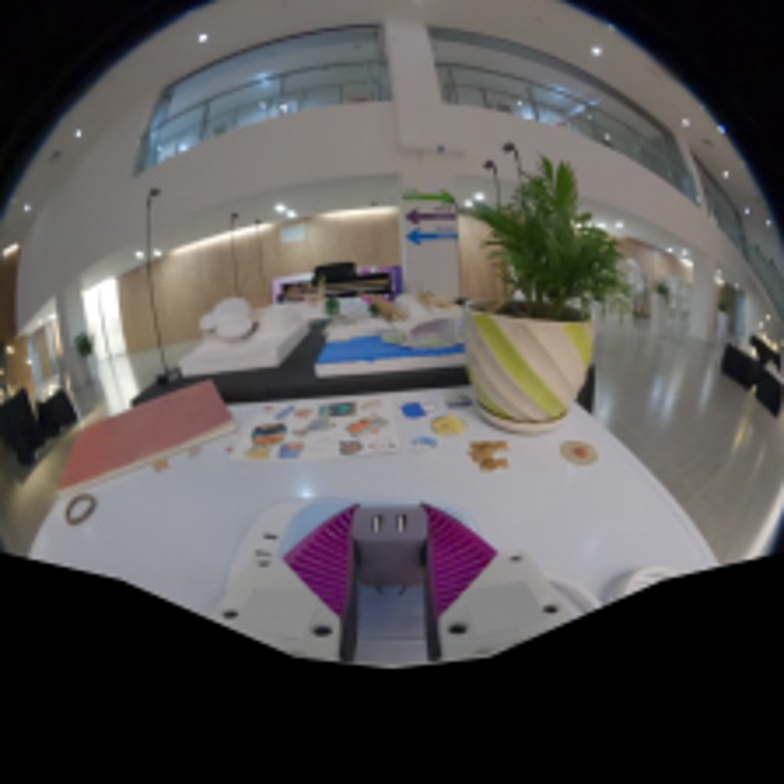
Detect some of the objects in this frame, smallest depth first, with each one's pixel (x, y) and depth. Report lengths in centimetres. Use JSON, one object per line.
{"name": "potted green plant", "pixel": [530, 355], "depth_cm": 30.4}
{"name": "round beige sticker", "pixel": [579, 453], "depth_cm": 31.8}
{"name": "yellow sticker", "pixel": [442, 425], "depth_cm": 41.1}
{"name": "sticker sheet", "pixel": [302, 428], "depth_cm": 41.9}
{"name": "blue sticker", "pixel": [414, 411], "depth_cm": 45.3}
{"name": "black chair", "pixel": [586, 397], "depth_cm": 67.3}
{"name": "directional sign", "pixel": [418, 236], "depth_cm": 322.4}

